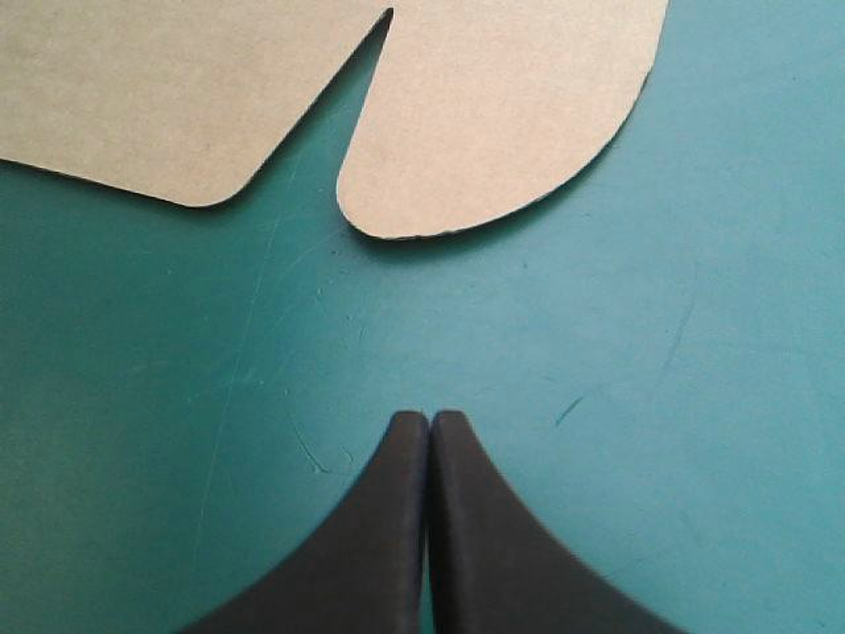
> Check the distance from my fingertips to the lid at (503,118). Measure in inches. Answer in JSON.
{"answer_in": 5.8}
